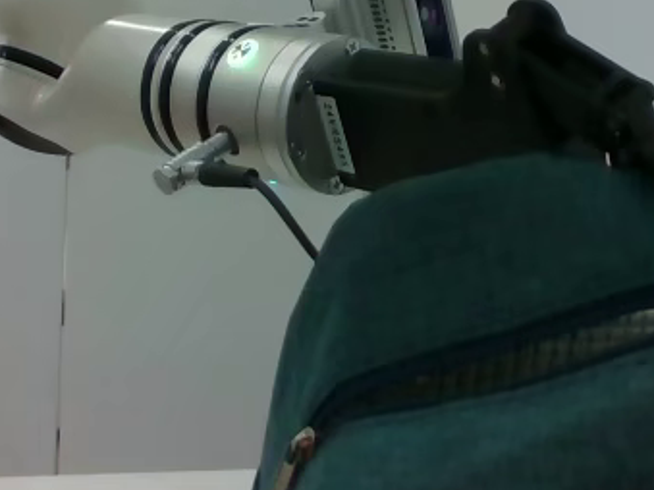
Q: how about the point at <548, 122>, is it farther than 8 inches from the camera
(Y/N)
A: Y
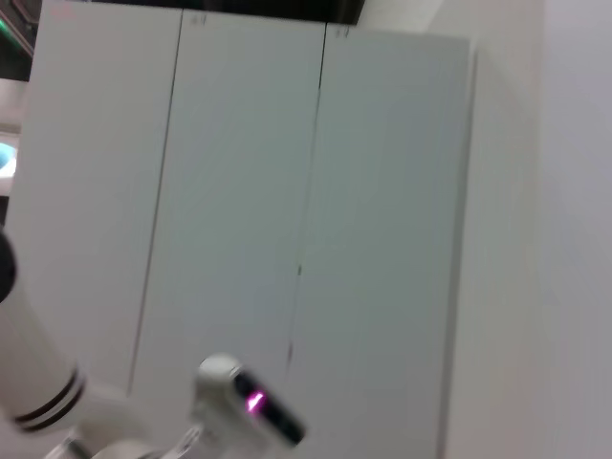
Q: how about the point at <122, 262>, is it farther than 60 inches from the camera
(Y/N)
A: N
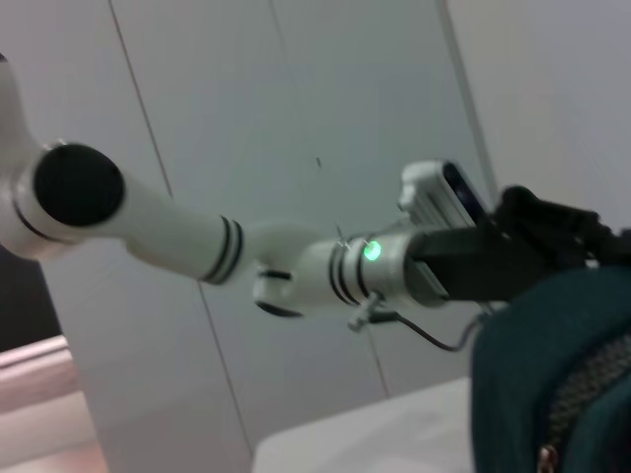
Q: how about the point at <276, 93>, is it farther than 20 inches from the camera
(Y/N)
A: Y
